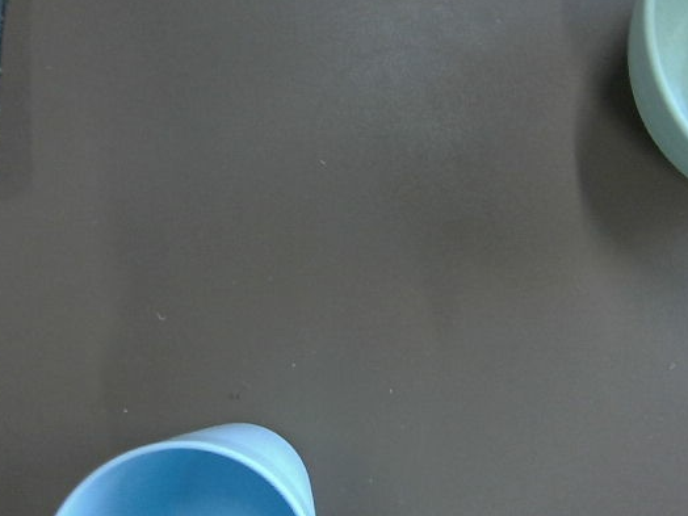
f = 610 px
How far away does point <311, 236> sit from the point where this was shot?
That's 10in.
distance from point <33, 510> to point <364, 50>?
My estimate is 9in.
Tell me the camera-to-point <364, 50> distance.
About 10in.
